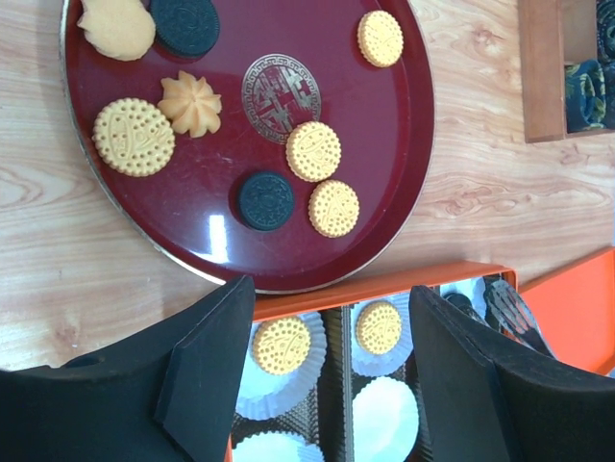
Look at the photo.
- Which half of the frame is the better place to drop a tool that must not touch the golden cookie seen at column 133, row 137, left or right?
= right
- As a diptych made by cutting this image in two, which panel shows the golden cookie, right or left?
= left
